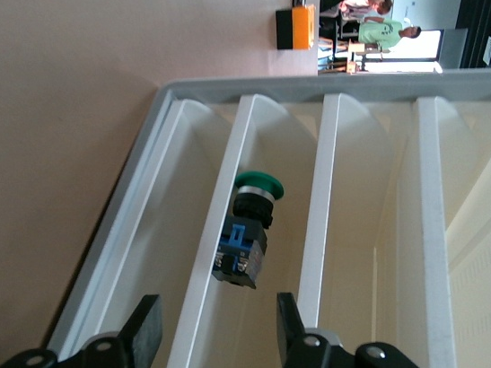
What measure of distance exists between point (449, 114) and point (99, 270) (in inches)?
10.67

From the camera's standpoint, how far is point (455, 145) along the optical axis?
268 millimetres

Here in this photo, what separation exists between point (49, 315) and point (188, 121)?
0.180 meters

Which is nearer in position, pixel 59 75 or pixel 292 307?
pixel 292 307

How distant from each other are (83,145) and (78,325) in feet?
0.377

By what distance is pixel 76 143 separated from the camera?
22.4 centimetres

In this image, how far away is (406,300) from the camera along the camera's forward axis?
0.702ft

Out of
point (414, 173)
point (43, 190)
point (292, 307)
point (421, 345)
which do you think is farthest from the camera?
point (414, 173)

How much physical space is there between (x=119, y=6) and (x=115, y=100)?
0.068m

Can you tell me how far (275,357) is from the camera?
0.440 m

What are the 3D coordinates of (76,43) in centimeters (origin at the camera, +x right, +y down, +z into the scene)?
(-10.6, -8.9, 21.6)

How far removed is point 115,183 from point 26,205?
0.258 feet

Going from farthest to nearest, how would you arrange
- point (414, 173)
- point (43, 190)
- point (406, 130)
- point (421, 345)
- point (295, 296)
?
point (295, 296) → point (406, 130) → point (414, 173) → point (43, 190) → point (421, 345)

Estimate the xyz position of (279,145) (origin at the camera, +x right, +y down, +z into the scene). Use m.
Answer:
(0.030, -0.033, 0.303)

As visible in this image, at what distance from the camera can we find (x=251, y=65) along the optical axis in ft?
1.846

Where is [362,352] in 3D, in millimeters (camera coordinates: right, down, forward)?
(36, 52, 107)

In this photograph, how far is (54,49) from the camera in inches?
7.87

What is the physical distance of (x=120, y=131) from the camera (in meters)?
0.264

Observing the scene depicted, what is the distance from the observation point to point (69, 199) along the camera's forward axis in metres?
0.222

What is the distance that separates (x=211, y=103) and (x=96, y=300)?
0.589 ft

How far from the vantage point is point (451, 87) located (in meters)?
0.246

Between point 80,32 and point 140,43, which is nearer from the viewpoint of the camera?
point 80,32

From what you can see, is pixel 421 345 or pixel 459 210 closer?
pixel 421 345
